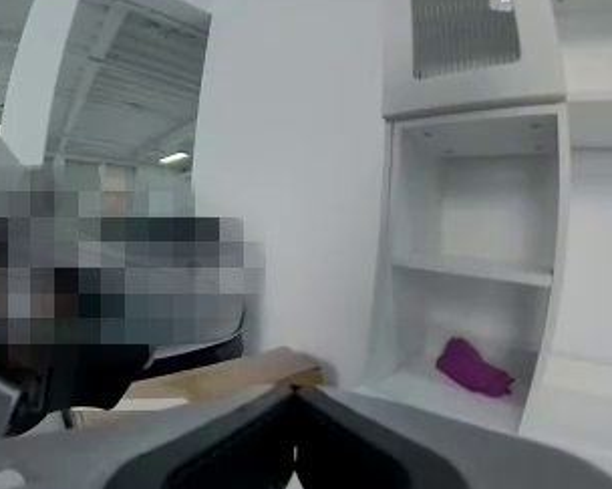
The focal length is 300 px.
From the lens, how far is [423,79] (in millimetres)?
447

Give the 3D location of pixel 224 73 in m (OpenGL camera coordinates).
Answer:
(-0.415, 0.873, -1.395)

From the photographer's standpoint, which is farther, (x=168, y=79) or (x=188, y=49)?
(x=168, y=79)

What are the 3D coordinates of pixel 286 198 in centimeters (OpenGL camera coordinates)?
(-6.6, 16.0, -104.0)

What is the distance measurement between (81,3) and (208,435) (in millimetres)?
2706

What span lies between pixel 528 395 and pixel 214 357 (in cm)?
83.4

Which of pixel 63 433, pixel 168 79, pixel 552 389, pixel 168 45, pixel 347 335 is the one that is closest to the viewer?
pixel 63 433

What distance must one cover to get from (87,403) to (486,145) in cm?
65.8

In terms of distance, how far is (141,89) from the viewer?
9.554 ft

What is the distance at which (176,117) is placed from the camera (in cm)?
381.7

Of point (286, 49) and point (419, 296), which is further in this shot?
point (286, 49)

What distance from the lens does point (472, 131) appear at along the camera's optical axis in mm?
463

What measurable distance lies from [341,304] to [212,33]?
5.634 feet

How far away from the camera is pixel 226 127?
135.0cm

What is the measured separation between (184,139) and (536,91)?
16.774ft

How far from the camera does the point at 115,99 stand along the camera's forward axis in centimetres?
312.4

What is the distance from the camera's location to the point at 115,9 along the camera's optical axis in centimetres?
147.1

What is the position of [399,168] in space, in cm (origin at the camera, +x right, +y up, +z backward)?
(16.2, 13.2, -50.5)

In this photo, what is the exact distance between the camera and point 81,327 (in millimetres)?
102

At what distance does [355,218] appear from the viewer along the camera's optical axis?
0.836 m

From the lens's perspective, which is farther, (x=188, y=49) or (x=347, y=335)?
(x=188, y=49)

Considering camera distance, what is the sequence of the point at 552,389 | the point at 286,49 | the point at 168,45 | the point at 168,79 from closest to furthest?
the point at 552,389, the point at 286,49, the point at 168,45, the point at 168,79

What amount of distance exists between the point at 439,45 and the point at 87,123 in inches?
198.42
